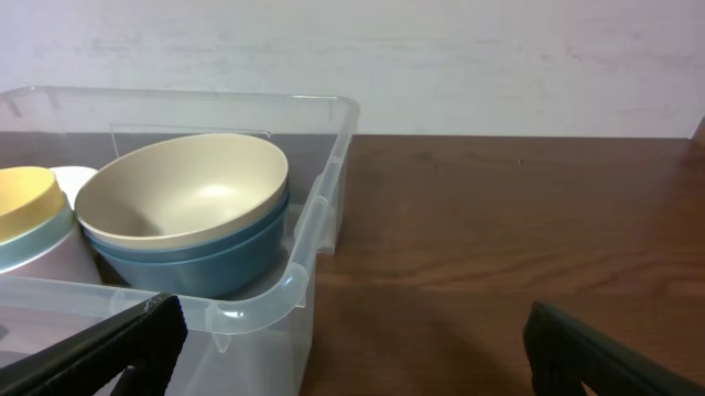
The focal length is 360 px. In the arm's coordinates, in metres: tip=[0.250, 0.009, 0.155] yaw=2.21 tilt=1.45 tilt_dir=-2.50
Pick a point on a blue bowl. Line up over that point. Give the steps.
Blue bowl: pixel (209, 276)
Going straight down, the gripper lands: below the picture
Gap right in the picture ≈ -0.109 m
Gap up in the picture ≈ 0.130 m
Picture right, in the arm's axes = (cos(yaw), sin(yaw)) = (cos(2.21), sin(2.21)) = (-0.597, 0.803)
Picture up, in the arm's axes = (-sin(yaw), cos(yaw)) = (-0.803, -0.597)
Move = gap right × picture right + gap up × picture up = -0.109 × (-0.597, 0.803) + 0.130 × (-0.803, -0.597) = (-0.039, -0.165) m
New position = tip + move = (0.250, 0.009) + (-0.039, -0.165) = (0.211, -0.156) m
Length of the move = √((-0.039)² + (-0.165)²) = 0.170 m
Already lined up (within 0.02 m)? 0.170 ≥ 0.02, so no
